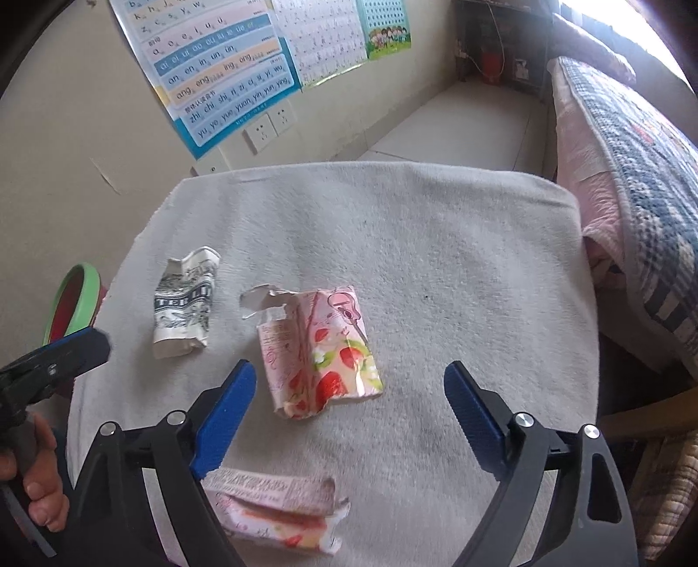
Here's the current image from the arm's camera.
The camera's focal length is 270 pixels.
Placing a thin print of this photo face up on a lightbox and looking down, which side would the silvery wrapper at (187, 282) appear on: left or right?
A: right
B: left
B
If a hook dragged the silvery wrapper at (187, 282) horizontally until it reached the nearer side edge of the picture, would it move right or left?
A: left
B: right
A
